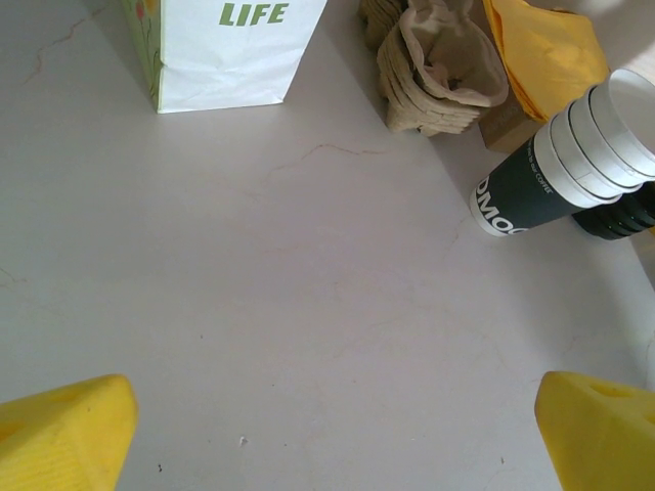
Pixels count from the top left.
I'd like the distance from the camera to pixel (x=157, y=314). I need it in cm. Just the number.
26.2

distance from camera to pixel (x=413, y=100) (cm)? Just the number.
34.9

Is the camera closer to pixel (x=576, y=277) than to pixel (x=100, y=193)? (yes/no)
No.

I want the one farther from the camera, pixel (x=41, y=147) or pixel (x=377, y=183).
pixel (x=377, y=183)

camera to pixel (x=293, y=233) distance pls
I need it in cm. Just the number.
32.3

